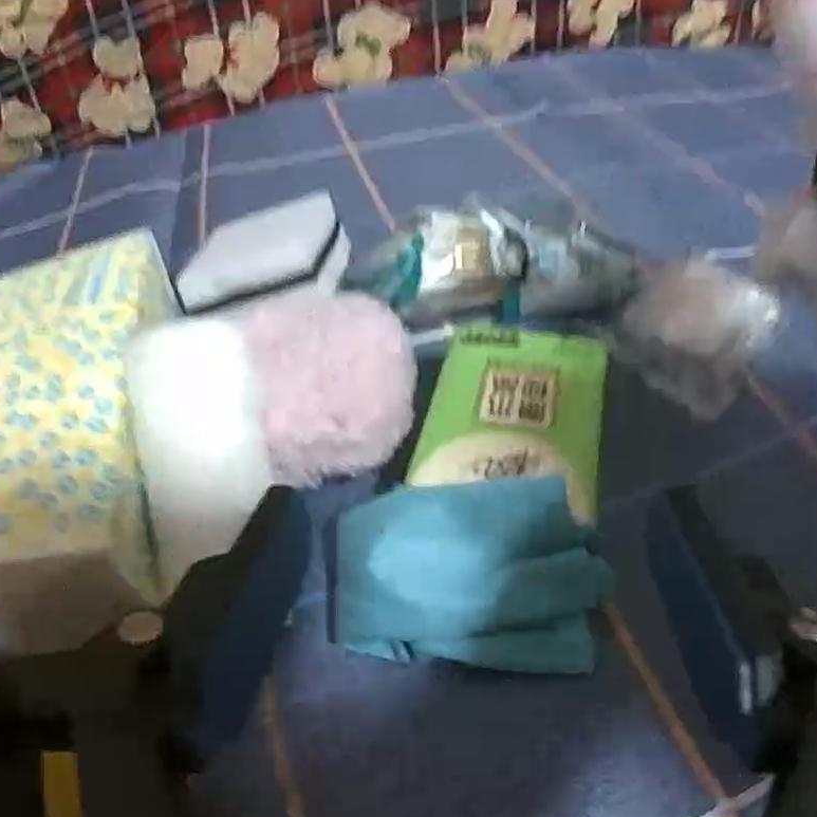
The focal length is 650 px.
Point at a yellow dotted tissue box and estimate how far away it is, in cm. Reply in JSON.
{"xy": [4, 514], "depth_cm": 11.5}
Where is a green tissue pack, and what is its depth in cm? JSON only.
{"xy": [515, 409], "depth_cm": 17.6}
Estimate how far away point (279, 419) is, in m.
0.17
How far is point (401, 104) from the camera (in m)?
0.43
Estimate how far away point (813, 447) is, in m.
0.19
